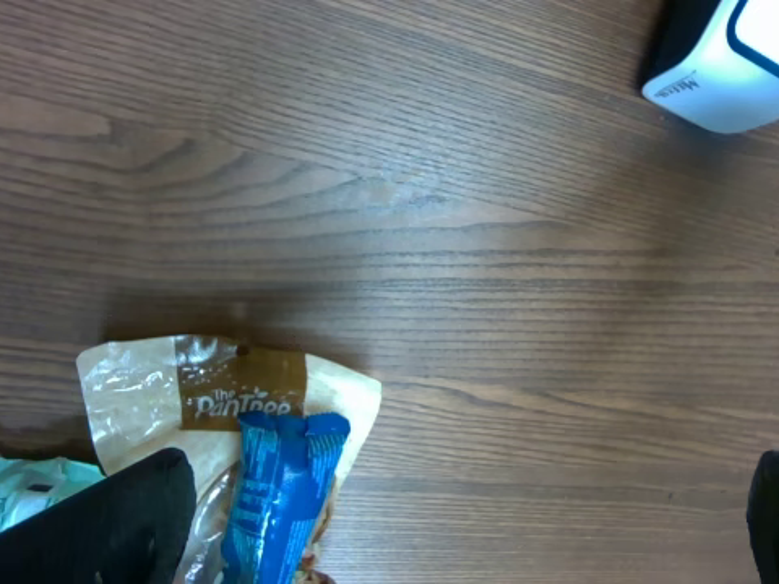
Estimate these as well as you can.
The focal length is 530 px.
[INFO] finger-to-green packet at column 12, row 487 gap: 284 mm.
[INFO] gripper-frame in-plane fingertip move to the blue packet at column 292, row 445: Left by 86 mm, then down by 115 mm.
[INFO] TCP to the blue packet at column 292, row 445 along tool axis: 135 mm.
